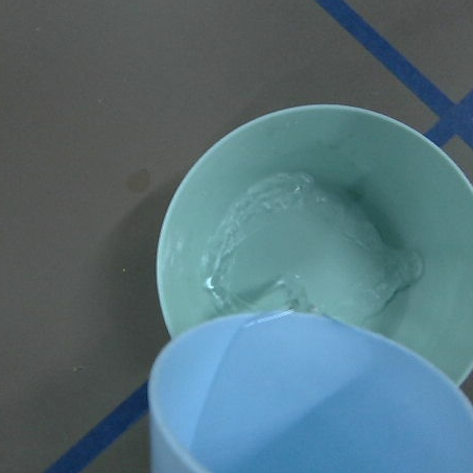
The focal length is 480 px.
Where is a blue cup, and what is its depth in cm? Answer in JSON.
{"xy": [288, 401], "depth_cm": 15.3}
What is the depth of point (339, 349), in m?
0.15
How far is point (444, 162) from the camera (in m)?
0.18
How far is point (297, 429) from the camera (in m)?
0.15
